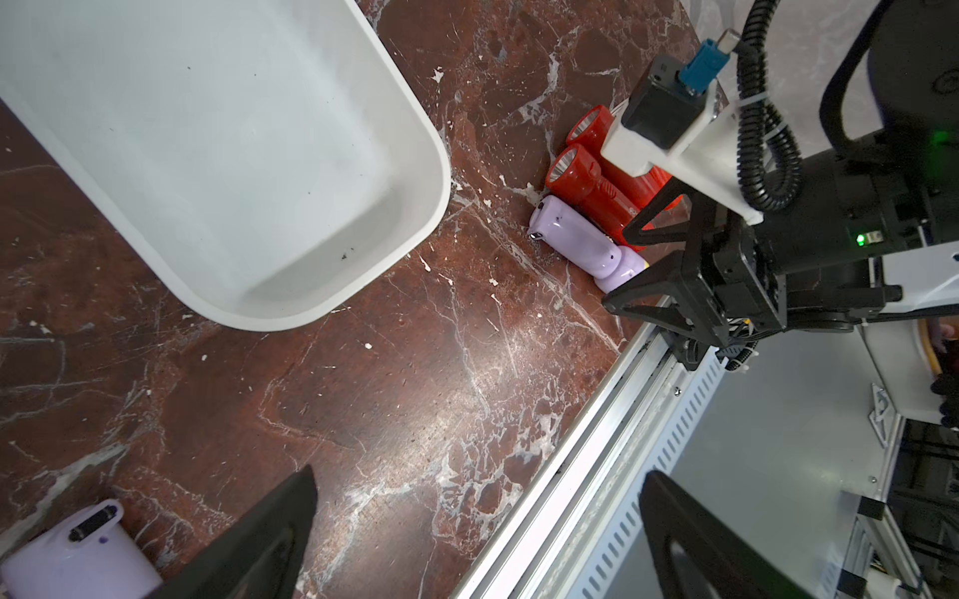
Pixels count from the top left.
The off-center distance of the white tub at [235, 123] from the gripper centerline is 0.162 m to the left.
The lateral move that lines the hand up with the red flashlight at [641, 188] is 0.168 m to the right.
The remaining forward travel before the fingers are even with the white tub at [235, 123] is 0.187 m.
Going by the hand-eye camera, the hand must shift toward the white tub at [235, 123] up.
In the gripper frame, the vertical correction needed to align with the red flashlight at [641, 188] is 0.026 m up.
